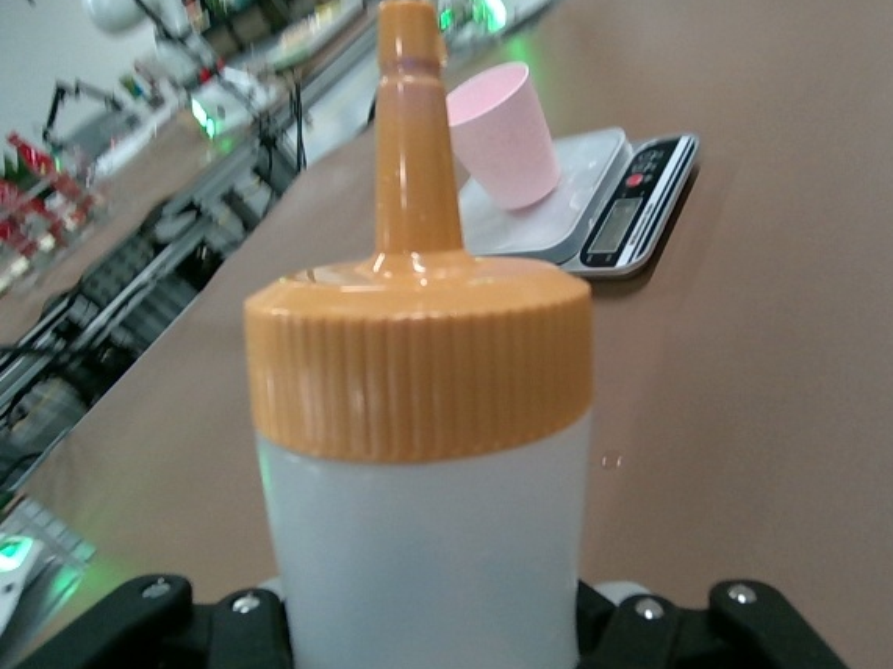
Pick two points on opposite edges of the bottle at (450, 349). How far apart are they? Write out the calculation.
Actual size ≈ 4.6 cm
Edge pixels: (246, 349), (591, 349)
Size in the image = 591 - 246 = 345 px
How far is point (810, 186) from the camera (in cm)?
38.2
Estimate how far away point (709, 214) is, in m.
0.410
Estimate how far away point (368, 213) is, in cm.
70.4
